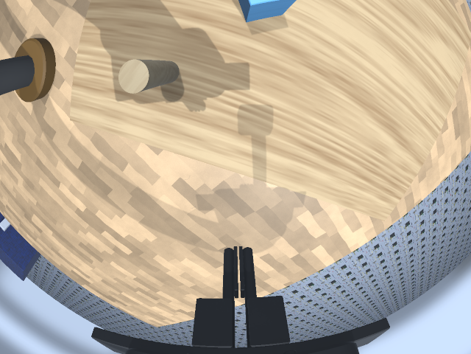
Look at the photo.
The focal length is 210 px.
Prompt: Would you say the cylinder seen at <146, 74> is left or right of the gripper?
Response: left

Prompt: depth from camera for the cylinder seen at <146, 74>
Response: 11.8 cm

Prompt: To aim at the spot at pixel <118, 255>, where should the TCP go, across and up or down?
Response: 22.6 cm left; 20.3 cm down

